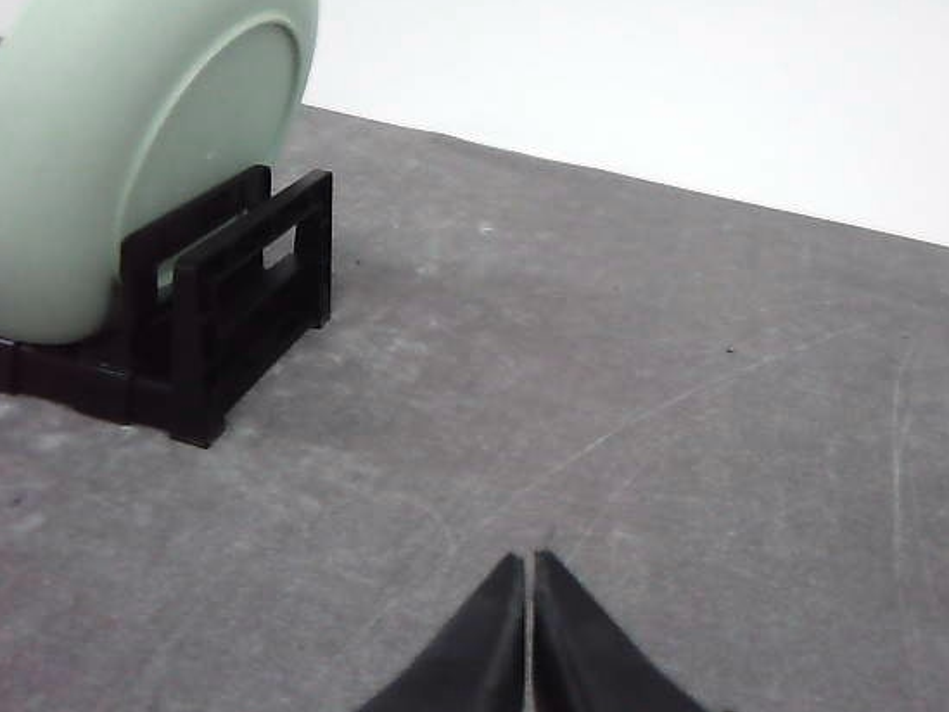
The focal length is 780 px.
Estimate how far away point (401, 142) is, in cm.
68.6
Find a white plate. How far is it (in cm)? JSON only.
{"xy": [133, 92], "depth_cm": 24.2}
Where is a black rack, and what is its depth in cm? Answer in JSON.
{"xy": [184, 346], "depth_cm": 28.8}
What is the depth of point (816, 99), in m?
0.650
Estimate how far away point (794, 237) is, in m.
0.645
